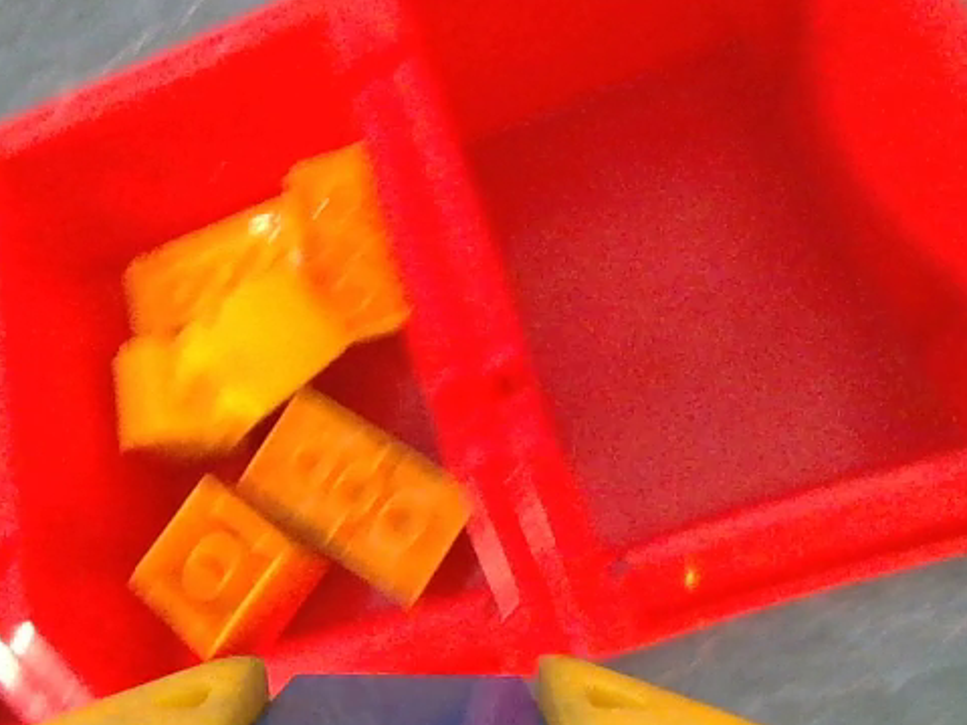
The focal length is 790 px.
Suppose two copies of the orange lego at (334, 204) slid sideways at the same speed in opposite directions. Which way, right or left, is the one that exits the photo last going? right
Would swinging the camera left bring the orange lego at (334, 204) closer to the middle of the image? yes
